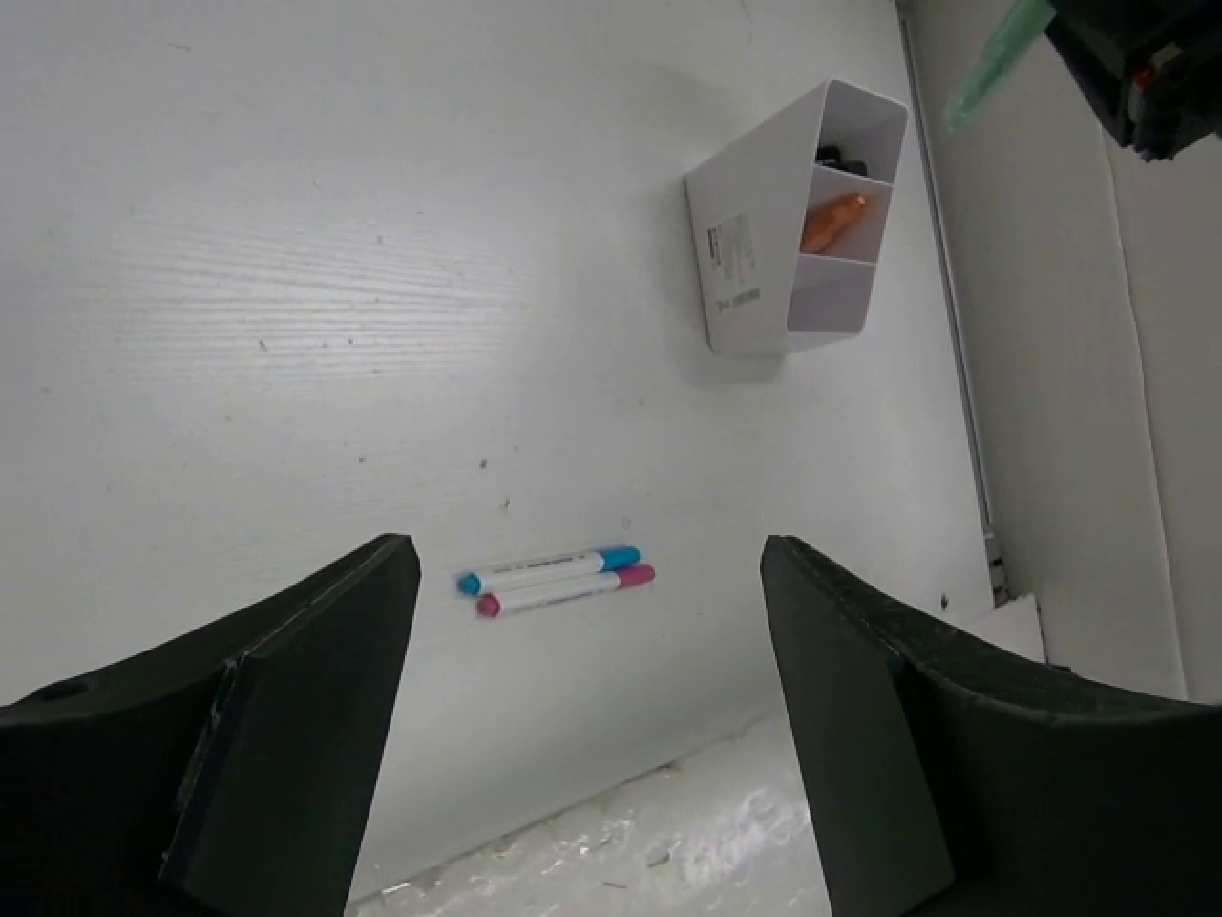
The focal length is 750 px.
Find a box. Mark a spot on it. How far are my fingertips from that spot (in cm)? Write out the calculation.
Where the fingertips would meet: pixel (586, 550), depth ≈ 14.9 cm
Box: pixel (774, 297), depth ≈ 49.7 cm
Forward = object depth - fingertip depth = 49.7 - 14.9 = 34.8 cm
Right of the fingertips ≈ 11.1 cm
Down from the fingertips ≈ -13.1 cm
Distance = √(forward² + right² + down²) = √(34.8² + 11.1² + (-13.1)²) = 38.8 cm
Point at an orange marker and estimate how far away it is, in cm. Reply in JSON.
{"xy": [833, 218], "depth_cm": 54.0}
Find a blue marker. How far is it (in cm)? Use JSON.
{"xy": [608, 558], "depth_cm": 46.9}
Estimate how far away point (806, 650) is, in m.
0.118
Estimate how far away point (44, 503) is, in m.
0.305
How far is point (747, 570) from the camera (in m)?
0.552
